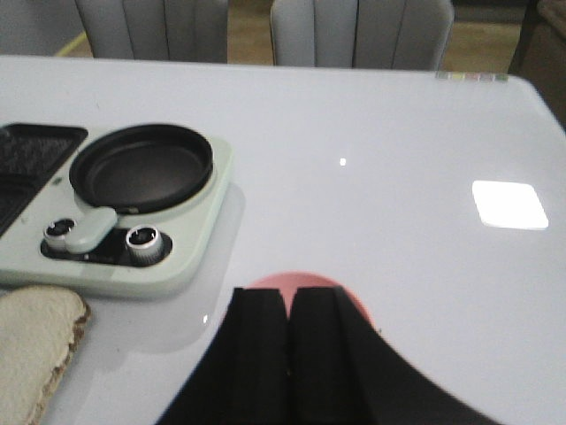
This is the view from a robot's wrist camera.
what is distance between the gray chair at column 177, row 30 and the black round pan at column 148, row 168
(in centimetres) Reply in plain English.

The segment joining the gray chair at column 177, row 30 and the black round pan at column 148, row 168 has a length of 105.2 centimeters.

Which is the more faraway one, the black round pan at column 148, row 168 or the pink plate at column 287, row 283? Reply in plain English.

Of the black round pan at column 148, row 168 and the pink plate at column 287, row 283, the camera is farther from the black round pan.

